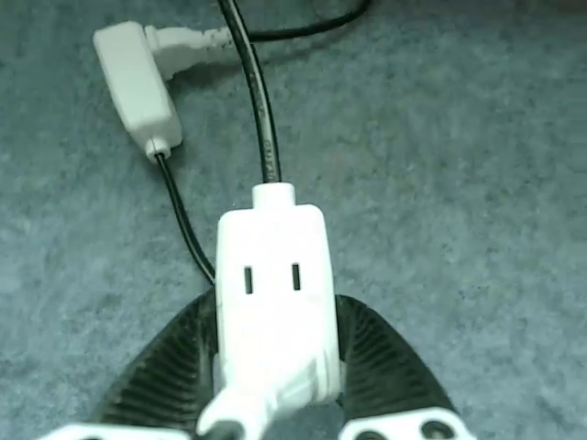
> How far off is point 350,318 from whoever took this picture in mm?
111 millimeters
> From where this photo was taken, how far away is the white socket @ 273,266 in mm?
105 millimeters
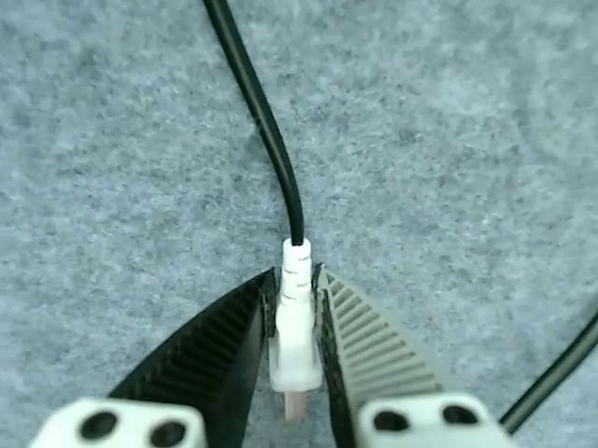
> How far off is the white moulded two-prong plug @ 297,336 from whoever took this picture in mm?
118 millimeters
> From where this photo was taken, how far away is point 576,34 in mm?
94 millimeters
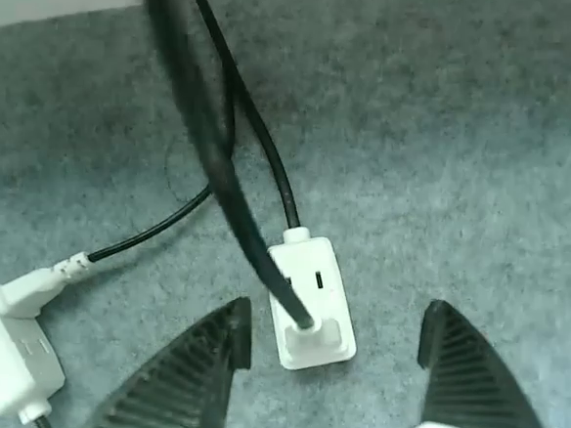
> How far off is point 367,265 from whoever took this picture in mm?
202 millimeters
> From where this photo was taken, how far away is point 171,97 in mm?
238 millimeters
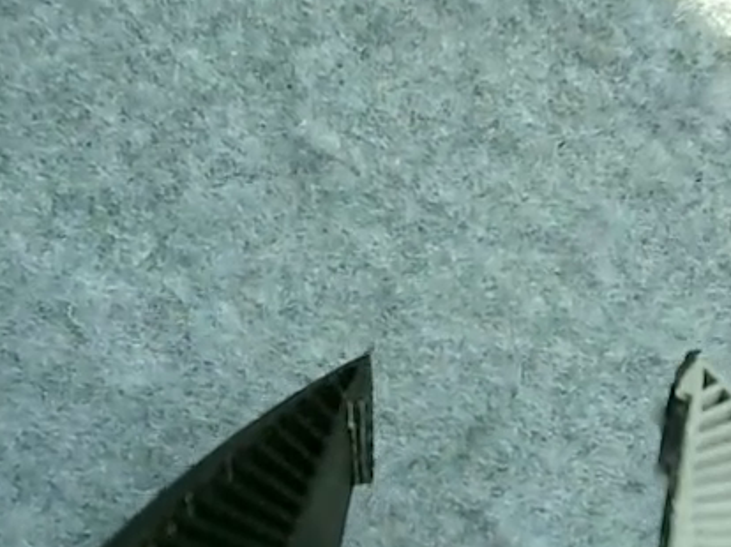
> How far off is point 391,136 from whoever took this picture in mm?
167 millimeters
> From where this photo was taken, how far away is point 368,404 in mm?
128 millimeters
